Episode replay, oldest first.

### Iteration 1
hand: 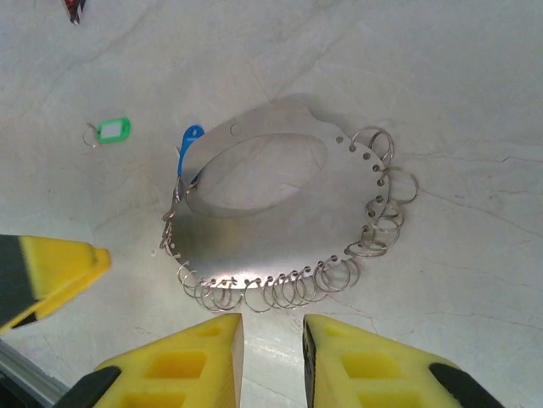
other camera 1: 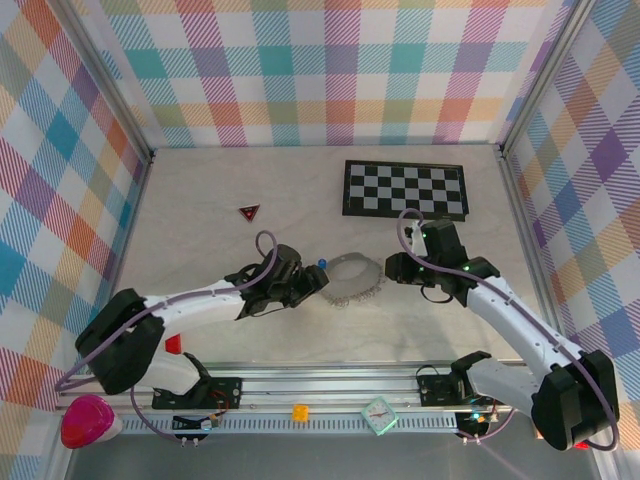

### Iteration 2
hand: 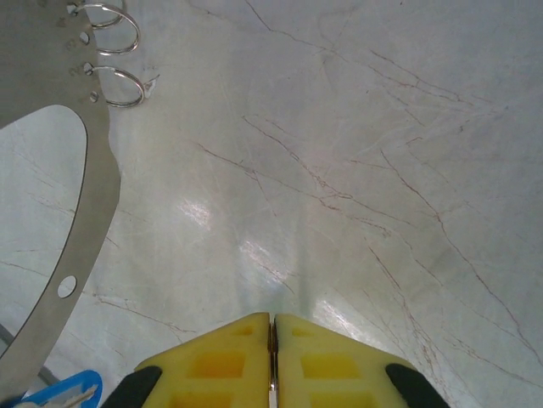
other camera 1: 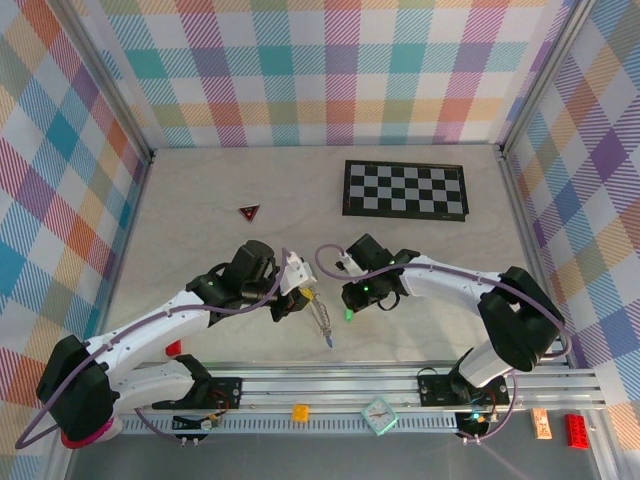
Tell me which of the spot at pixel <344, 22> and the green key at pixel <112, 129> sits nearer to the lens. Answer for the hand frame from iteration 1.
the spot at pixel <344, 22>
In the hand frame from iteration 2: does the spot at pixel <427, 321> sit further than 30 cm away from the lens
no
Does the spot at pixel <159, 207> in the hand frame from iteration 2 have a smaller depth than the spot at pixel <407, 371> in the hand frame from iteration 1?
no
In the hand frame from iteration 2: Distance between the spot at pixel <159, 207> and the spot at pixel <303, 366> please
approximately 9.7 cm
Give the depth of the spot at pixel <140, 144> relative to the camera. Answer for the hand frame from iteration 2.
approximately 14.1 cm
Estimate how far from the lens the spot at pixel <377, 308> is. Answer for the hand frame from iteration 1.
approximately 19.6 cm
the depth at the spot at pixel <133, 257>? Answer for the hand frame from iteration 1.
approximately 30.8 cm
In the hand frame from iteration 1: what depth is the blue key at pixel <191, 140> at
approximately 28.0 cm
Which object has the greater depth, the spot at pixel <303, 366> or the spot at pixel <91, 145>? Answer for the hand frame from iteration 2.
the spot at pixel <91, 145>
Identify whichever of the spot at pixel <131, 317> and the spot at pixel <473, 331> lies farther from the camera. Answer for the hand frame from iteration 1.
the spot at pixel <131, 317>
